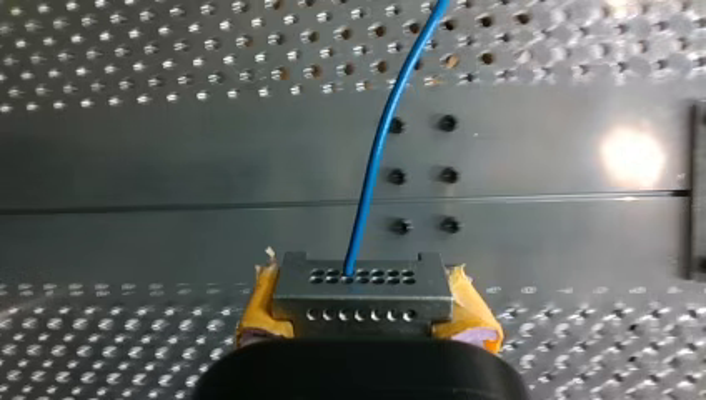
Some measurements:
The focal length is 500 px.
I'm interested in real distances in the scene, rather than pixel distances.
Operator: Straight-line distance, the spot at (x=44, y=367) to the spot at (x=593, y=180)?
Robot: 38.9 centimetres
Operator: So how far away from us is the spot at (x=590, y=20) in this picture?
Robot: 27.1 centimetres
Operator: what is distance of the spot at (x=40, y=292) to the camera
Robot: 35.2 centimetres
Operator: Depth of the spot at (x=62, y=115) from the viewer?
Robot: 32.8 centimetres
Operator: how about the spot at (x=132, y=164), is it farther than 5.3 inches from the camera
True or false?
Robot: true
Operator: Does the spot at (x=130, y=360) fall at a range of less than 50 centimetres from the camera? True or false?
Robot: true
